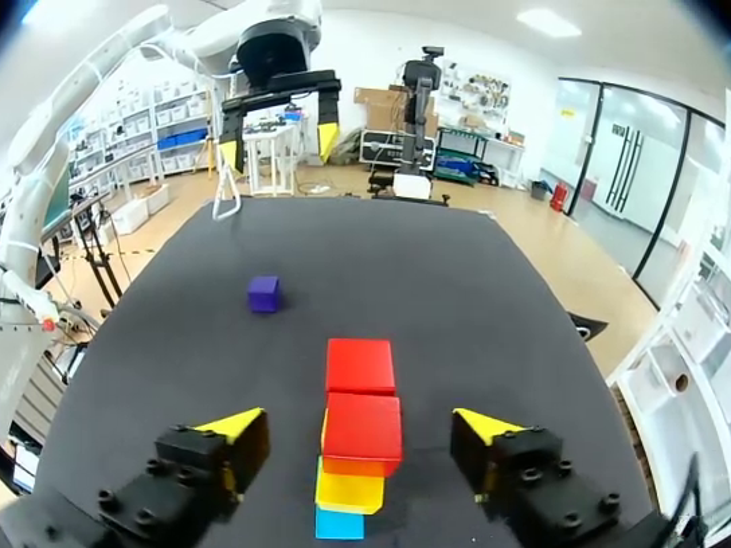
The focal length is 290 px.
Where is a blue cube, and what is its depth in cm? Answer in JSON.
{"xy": [264, 289], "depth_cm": 29.8}
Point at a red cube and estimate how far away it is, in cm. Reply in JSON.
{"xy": [363, 439], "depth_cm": 10.3}
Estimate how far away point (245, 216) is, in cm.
49.8
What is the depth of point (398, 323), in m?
0.320
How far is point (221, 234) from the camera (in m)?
0.444
